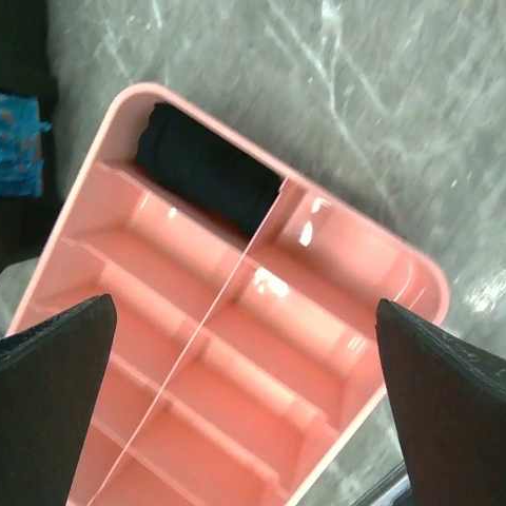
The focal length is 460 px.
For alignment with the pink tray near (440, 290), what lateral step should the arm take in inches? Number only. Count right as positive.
4.1
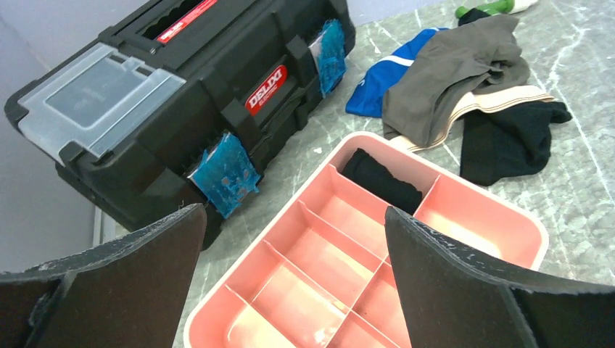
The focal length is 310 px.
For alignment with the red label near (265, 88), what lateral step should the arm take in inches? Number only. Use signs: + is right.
-1.7
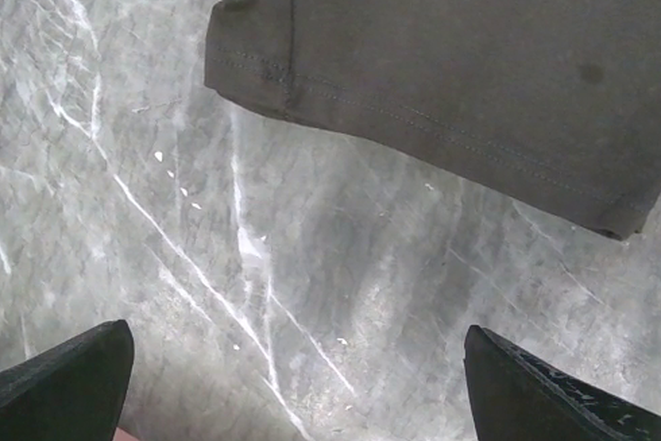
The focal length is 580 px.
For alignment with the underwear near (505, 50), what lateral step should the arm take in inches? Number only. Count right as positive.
3.1
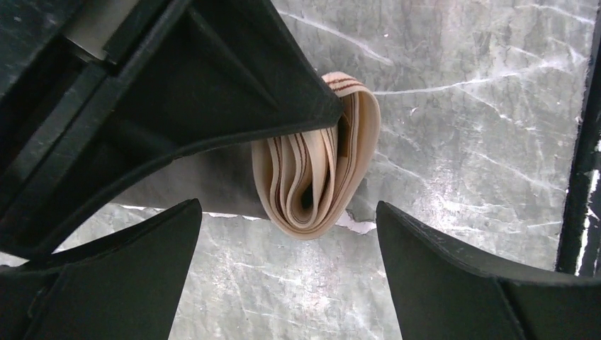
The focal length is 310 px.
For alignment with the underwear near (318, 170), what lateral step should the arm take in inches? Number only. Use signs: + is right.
0.6
